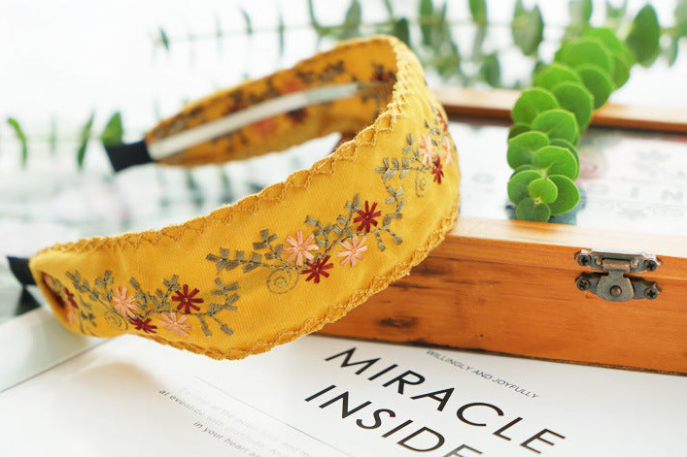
The black tip of headband @ column 127, row 154 — depth?
Answer:
57.0 centimeters
Which of these is closer to the viewer: the green eucalyptus leaf @ column 644, row 36 or the embroidered flower headband @ column 283, row 223?
Answer:
The embroidered flower headband
Does point column 17, row 95 or the metal latch sit farther from the camera?
Answer:
Point column 17, row 95
Could you tell me how far apart the metal latch @ column 617, row 276 and the black tip of headband @ column 127, row 154 really are?
Answer:
25.1 centimeters
